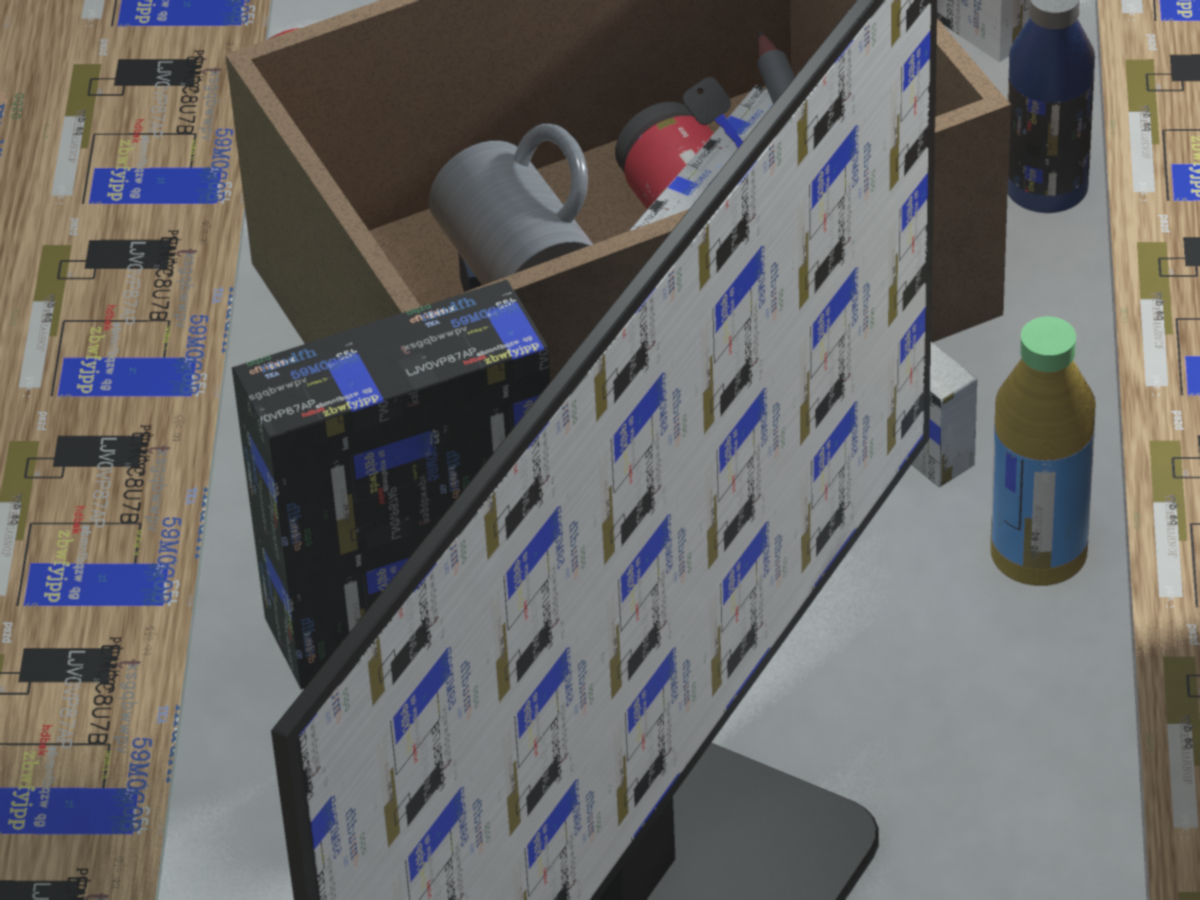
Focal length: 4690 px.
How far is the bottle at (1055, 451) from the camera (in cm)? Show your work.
Physical size ≈ 5.5 cm
Opposite edges: (993, 449), (1092, 453)
Size in pixels = √((1092 − 993)² + (453 − 449)²) = 99 px
Depth = focal length × physical size ÷ size in pixels = 4690 × 5.5 ÷ 99 = 260.6 cm
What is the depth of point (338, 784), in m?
2.068
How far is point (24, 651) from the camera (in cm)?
356.8
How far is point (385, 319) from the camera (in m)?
2.545
